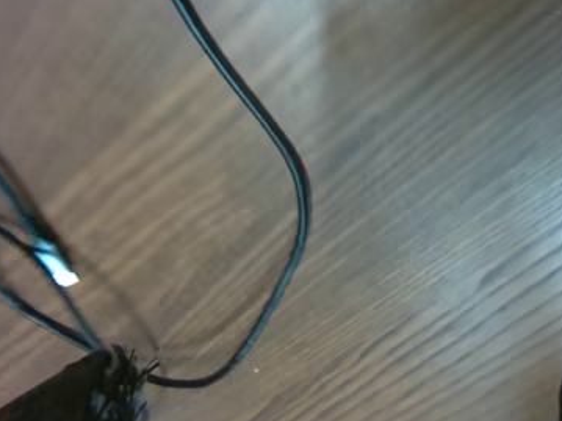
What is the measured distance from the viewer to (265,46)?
0.666 feet

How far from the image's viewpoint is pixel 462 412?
0.928 feet

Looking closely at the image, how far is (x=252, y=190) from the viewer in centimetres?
23.9

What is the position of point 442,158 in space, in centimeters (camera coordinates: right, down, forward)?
(6.9, -2.2, 20.9)

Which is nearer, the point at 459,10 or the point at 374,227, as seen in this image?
the point at 459,10

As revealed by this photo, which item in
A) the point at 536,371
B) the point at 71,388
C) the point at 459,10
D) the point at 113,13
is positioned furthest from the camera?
the point at 536,371

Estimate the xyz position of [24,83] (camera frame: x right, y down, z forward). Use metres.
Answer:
(-0.111, -0.056, 0.238)

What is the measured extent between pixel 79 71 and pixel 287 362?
182 millimetres

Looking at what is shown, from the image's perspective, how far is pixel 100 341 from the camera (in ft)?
1.037

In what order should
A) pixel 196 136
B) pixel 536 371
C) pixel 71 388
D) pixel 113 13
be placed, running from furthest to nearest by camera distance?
pixel 536 371
pixel 196 136
pixel 113 13
pixel 71 388

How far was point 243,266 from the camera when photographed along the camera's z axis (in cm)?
26.4

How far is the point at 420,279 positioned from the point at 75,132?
175 mm

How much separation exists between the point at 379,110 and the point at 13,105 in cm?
16.5

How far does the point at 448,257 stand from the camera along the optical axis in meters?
0.233

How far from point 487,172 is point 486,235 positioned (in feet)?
0.105

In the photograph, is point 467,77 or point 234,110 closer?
point 467,77

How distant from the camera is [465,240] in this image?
0.226 meters

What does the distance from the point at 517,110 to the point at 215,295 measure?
0.176 m

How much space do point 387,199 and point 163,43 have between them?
11.5cm

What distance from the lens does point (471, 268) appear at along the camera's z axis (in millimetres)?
233

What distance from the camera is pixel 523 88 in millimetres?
186

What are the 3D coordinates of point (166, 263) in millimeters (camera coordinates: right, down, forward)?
(-57, 27, 274)
